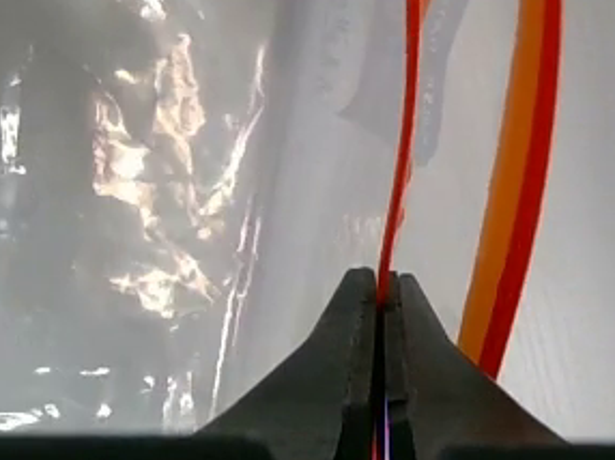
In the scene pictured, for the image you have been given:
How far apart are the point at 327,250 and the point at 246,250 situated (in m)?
0.026

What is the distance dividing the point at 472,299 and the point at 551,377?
0.061m

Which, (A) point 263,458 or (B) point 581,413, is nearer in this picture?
(A) point 263,458

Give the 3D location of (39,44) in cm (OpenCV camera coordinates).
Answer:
(-6.0, -4.3, 19.5)

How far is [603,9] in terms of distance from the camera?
25.7 cm

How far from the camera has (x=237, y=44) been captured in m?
0.214

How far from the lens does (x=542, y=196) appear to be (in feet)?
0.915

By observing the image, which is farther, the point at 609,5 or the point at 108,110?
the point at 609,5

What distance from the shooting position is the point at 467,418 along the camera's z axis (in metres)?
0.082

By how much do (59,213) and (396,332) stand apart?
0.421ft

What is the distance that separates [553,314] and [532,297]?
0.049ft

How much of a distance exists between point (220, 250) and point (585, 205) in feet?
0.439

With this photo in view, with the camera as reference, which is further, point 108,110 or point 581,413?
point 581,413

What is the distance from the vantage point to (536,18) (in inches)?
9.77

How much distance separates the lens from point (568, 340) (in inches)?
12.38

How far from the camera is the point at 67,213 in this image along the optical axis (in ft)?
0.705

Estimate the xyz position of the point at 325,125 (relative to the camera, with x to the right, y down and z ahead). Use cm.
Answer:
(0.5, -2.9, 23.4)

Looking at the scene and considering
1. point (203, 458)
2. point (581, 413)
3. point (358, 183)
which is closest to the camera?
point (203, 458)

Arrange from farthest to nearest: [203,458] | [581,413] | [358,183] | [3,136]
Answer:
[581,413] > [358,183] > [3,136] > [203,458]

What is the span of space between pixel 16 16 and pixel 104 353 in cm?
9.3

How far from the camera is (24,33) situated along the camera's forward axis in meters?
0.193

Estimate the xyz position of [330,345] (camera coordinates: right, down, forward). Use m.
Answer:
(0.003, 0.014, 0.105)

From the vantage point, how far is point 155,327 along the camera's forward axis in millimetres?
239
